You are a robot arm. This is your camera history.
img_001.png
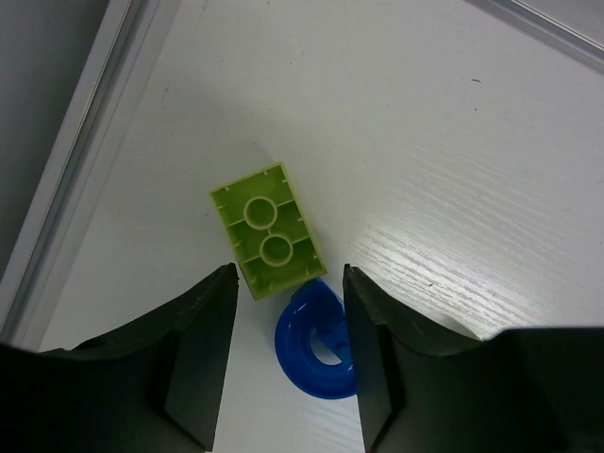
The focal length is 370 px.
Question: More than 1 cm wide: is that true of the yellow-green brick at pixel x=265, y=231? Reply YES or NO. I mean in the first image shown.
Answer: YES

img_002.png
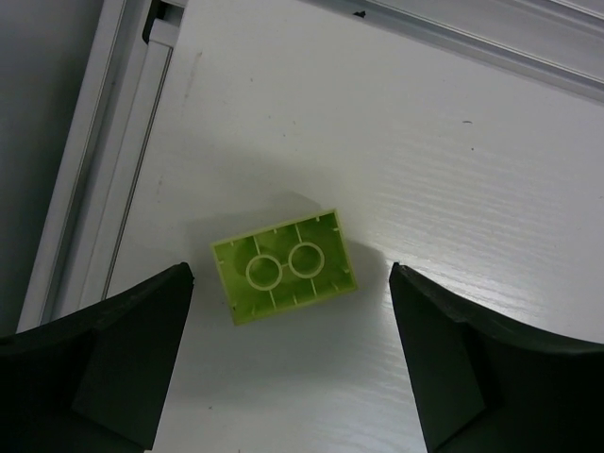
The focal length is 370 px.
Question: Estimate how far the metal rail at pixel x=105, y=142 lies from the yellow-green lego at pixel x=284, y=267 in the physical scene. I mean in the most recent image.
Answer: 8.9 cm

